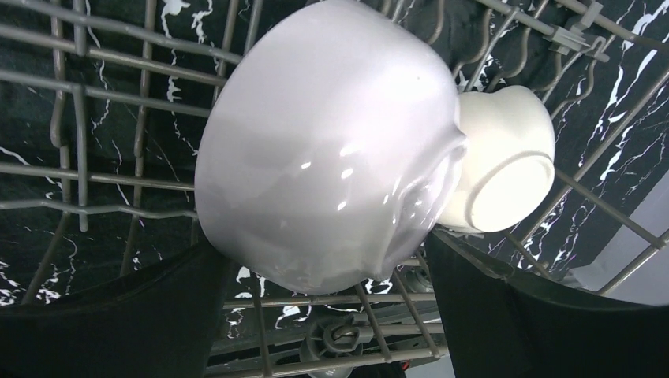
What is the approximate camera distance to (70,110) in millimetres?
141

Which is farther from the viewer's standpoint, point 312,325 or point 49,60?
point 312,325

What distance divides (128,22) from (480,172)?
16.8 cm

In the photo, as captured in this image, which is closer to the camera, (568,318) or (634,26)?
(568,318)

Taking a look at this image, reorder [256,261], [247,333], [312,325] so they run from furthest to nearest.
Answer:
[312,325] > [247,333] > [256,261]

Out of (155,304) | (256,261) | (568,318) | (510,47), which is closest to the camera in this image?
(568,318)

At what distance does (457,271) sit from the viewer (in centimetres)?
11.2

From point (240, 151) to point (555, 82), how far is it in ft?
0.628

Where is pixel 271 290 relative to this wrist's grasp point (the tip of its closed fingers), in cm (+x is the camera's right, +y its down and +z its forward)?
(-4.5, 5.4, 10.6)

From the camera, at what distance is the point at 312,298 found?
0.899 feet

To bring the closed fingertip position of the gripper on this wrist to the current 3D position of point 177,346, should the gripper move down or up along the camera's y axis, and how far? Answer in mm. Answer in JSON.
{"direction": "down", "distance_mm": 24}

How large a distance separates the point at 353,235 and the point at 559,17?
0.175m

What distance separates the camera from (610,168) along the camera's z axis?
0.936 feet

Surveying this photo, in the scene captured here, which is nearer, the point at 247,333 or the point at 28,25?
the point at 28,25

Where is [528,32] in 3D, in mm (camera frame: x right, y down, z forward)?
(105, -87, 183)

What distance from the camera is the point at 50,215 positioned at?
170 millimetres

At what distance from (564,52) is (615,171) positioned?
162 millimetres

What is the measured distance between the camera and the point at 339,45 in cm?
9.1

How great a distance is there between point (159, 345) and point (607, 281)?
1.592 ft

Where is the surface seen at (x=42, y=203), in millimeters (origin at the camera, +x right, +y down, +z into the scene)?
(-131, 5, 151)

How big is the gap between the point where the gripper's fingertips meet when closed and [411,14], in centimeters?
10.9

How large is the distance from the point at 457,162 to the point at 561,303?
58 millimetres

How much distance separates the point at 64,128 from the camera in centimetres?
14.4

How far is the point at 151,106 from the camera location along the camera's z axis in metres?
0.147

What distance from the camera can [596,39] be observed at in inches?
7.03

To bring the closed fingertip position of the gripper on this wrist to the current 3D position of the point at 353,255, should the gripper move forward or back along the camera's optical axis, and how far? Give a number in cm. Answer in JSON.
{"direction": "back", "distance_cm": 3.8}

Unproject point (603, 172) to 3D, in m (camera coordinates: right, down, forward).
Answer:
(0.226, -0.017, 0.285)
